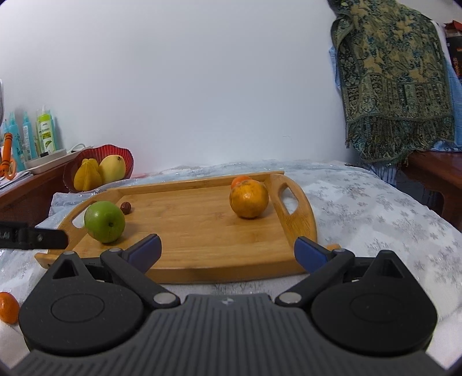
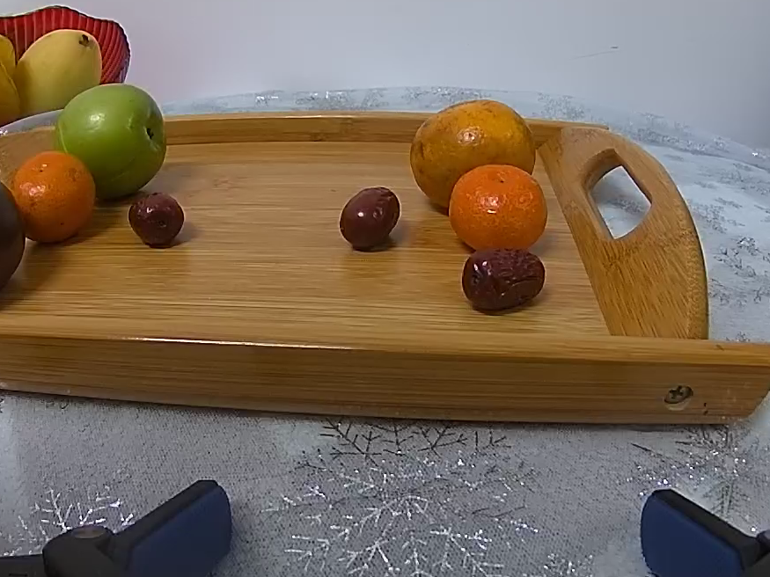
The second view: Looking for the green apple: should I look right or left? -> left
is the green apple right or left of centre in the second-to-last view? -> left
